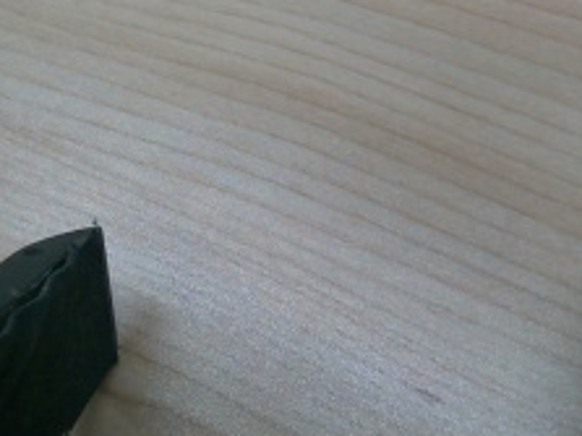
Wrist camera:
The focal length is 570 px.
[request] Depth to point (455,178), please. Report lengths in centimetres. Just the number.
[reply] 10.8
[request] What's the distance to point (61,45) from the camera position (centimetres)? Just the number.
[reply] 13.0
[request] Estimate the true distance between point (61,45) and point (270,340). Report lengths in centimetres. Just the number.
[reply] 8.3
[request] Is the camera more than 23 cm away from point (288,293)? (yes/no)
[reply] no
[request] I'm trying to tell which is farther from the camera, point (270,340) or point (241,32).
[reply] point (241,32)
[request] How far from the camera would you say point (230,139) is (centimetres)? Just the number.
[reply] 11.6
